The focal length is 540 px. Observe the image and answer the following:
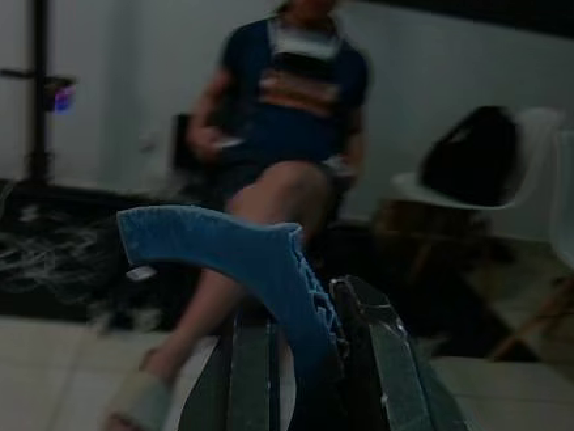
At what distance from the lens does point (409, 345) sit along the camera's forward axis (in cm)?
8.2

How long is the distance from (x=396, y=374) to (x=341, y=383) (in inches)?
0.49

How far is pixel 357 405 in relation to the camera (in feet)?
0.262

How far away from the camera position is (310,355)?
0.085 meters

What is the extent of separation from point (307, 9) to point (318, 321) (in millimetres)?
1288

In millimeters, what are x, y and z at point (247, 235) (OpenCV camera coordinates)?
(-6, 3, 85)

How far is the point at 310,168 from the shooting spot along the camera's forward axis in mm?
1053

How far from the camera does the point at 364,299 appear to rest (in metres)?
0.090

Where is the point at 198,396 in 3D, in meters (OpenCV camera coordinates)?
(-0.013, 0.027, 0.079)

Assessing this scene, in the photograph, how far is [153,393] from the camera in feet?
2.842

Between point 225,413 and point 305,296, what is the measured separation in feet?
0.071

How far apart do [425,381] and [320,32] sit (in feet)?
4.436

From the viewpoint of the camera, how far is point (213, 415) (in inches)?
2.93

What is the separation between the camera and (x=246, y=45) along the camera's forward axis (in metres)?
1.377

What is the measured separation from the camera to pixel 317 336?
3.34 inches

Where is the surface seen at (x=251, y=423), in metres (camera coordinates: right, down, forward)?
(-0.005, 0.028, 0.070)
